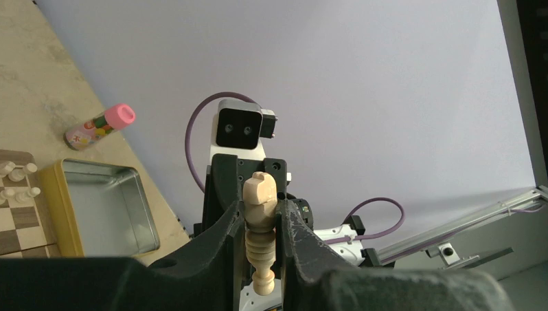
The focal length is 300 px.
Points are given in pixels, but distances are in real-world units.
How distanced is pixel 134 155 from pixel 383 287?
800 millimetres

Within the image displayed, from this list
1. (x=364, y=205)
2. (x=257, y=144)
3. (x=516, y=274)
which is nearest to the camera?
(x=257, y=144)

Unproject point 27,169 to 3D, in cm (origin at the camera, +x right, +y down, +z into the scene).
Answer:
(-33.3, 1.9, 40.3)

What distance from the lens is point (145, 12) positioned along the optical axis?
2.264 ft

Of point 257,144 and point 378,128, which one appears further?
point 378,128

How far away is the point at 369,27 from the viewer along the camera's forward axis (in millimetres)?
686

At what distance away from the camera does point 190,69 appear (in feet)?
2.383

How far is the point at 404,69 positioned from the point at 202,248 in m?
0.753

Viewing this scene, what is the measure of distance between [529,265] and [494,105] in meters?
3.140

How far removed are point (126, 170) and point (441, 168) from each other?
0.787 m

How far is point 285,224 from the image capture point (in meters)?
0.107

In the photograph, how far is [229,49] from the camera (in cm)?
70.9

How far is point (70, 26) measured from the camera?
2.305ft

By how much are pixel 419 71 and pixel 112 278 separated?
2.657 ft

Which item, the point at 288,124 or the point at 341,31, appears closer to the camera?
the point at 341,31

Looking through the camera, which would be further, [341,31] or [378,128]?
[378,128]

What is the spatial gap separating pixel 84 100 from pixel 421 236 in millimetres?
948

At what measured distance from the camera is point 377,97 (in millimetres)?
737

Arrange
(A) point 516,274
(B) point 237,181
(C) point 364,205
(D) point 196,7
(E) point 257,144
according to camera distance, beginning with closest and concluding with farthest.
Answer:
1. (B) point 237,181
2. (E) point 257,144
3. (D) point 196,7
4. (C) point 364,205
5. (A) point 516,274

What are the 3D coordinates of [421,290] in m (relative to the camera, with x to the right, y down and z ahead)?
(0.016, 0.014, 0.031)

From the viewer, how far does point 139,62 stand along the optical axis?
0.724m

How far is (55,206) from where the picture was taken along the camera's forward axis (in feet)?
1.446

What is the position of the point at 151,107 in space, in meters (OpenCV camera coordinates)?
(-0.311, -0.121, 0.757)
